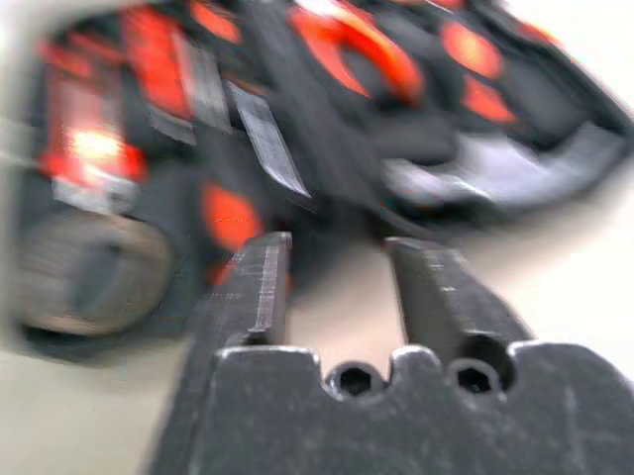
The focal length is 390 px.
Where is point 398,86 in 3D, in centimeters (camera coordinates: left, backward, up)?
(-4.5, -20.7, 7.8)

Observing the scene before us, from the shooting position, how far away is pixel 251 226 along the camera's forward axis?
159 millimetres

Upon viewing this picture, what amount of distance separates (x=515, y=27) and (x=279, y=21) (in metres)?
0.135

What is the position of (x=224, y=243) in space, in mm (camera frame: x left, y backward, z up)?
(35, -154, -3)

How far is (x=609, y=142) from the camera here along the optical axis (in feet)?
0.595

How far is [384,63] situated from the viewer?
212mm

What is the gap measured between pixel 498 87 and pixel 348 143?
91 millimetres

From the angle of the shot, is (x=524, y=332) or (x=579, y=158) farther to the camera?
(x=579, y=158)

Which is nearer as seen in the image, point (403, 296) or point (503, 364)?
point (503, 364)

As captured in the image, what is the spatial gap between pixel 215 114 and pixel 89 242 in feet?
0.274

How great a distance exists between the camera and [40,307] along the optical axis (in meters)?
0.140

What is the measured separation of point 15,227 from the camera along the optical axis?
0.530ft

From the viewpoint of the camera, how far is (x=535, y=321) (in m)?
0.159

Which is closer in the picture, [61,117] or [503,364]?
[503,364]

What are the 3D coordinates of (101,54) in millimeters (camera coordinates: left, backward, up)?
(122, -224, 104)

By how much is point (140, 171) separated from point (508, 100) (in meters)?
0.186

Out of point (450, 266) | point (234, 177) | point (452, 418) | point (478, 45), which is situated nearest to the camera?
point (452, 418)

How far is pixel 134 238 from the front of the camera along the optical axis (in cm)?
15.5

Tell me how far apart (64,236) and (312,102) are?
124 millimetres

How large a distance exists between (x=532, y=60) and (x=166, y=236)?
0.214 m

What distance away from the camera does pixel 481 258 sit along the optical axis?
0.571 ft

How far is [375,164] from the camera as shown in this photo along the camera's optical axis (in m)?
0.178

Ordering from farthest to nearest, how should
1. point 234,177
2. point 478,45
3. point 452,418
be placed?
1. point 478,45
2. point 234,177
3. point 452,418
